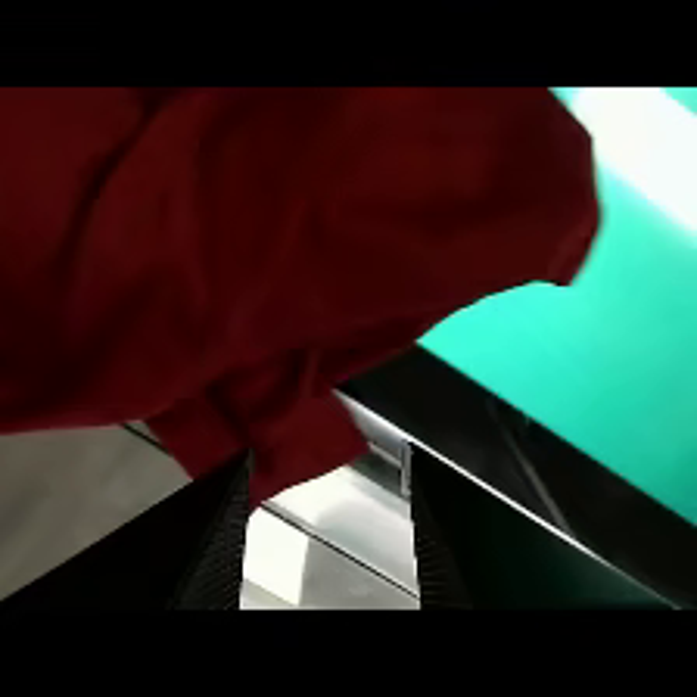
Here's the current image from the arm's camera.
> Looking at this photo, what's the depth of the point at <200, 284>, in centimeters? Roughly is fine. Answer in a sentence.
The camera sees the point at <200, 284> at a depth of 34 cm.
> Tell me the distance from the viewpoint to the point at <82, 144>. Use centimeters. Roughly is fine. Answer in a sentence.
The depth at the point at <82, 144> is 33 cm.
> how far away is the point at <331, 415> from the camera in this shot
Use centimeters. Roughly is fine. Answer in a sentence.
The point at <331, 415> sits 36 cm from the camera.
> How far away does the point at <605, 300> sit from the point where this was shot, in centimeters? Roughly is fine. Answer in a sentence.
The point at <605, 300> sits 35 cm from the camera.
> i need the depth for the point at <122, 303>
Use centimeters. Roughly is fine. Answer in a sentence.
Relative to the camera, the point at <122, 303> sits at a depth of 35 cm.
